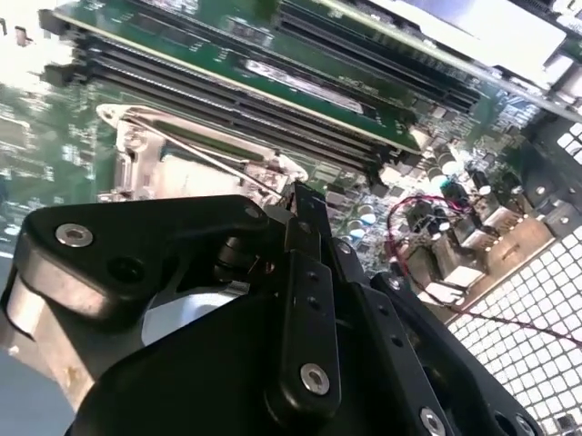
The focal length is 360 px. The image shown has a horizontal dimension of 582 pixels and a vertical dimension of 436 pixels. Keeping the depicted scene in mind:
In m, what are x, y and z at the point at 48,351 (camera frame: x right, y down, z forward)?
(-0.046, 0.026, 0.068)

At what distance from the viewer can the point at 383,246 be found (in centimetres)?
22.2

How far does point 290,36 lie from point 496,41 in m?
0.085

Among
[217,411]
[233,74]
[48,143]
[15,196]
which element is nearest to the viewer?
[217,411]

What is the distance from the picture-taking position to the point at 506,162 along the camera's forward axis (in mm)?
180

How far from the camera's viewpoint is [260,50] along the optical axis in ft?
0.475

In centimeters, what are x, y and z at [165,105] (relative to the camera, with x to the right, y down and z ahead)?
(-5.6, -5.0, 16.0)

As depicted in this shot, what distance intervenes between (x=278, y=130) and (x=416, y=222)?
0.091 meters

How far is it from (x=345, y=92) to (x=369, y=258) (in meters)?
0.115

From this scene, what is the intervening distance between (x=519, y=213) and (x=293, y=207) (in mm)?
126

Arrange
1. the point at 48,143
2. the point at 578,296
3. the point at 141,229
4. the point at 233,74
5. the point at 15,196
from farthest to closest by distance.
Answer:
the point at 15,196 > the point at 48,143 > the point at 578,296 > the point at 233,74 > the point at 141,229

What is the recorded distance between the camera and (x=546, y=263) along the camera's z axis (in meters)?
0.168

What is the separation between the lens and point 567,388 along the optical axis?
0.145 metres

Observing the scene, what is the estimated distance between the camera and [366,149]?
6.75 inches

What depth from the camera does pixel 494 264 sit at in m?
0.195

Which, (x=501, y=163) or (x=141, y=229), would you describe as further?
(x=501, y=163)

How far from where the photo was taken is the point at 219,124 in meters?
0.164

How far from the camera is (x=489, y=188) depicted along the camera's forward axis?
0.587 feet

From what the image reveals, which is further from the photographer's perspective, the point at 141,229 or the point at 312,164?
the point at 312,164

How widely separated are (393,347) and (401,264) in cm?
15.5

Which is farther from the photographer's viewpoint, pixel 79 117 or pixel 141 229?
pixel 79 117

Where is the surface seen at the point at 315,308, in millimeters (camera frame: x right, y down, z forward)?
(6, 20, 80)
